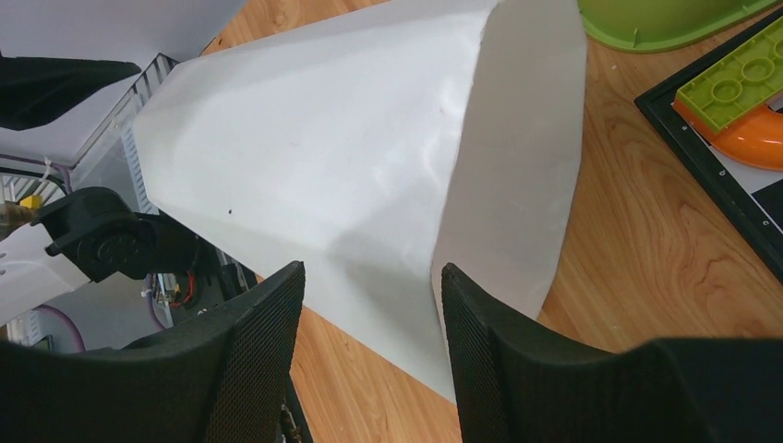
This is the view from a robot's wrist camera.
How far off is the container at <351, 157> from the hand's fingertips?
0.044 m
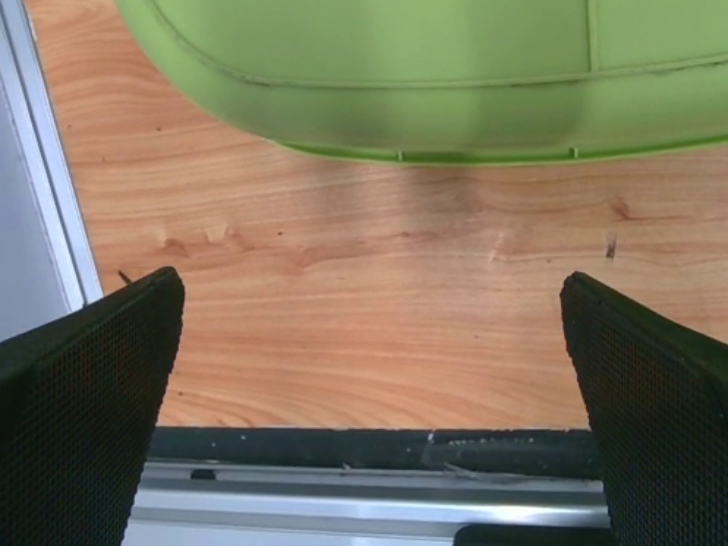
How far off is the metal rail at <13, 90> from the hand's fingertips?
0.257 m
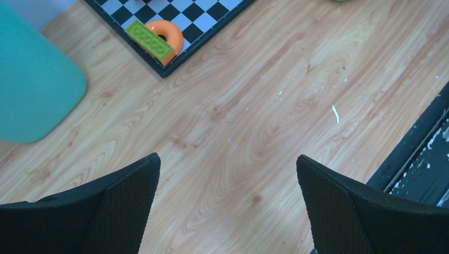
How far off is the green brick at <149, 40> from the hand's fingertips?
0.360 m
